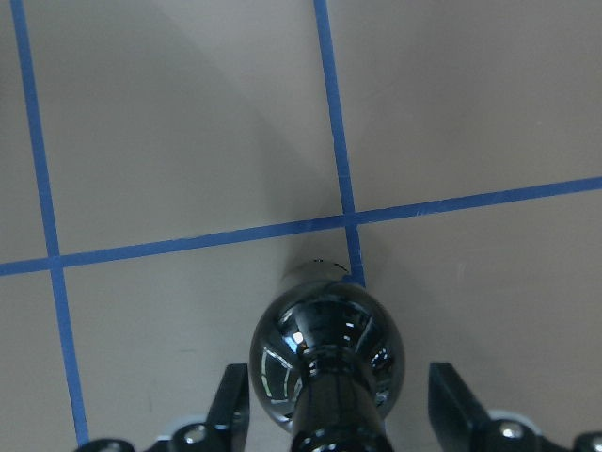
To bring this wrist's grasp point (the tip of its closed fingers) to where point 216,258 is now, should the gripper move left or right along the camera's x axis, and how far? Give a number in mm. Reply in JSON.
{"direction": "left", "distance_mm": 83}

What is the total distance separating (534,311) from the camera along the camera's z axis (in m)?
0.352

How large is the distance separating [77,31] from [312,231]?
0.246 metres

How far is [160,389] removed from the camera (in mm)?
352

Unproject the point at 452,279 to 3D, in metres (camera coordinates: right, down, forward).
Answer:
(0.119, 0.044, 0.351)

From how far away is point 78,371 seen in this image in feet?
1.152

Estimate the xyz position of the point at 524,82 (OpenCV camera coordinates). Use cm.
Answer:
(17.5, -11.4, 34.7)

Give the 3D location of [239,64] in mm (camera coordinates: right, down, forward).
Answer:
(-52, -128, 346)

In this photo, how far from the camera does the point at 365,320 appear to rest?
19.5cm

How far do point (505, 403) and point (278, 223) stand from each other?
23.6 cm

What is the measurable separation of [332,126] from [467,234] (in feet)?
0.454

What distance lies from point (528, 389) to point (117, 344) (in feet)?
1.101

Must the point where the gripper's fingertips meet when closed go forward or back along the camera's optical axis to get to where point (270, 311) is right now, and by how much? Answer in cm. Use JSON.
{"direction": "forward", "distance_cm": 4.7}

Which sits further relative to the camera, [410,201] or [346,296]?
[410,201]

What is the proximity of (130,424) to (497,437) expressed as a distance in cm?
32.9

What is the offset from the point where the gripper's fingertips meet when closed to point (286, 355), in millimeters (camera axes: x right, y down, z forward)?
(-20, -3, 26)

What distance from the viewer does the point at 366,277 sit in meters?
0.351

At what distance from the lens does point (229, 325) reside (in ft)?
1.151

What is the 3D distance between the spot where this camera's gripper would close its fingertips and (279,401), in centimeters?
3.9

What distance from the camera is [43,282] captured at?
349 millimetres

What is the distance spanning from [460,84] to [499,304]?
18.0cm

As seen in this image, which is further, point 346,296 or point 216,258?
point 216,258

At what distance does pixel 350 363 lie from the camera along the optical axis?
0.568 feet

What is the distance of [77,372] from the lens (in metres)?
0.351

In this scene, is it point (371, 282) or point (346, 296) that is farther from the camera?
point (371, 282)
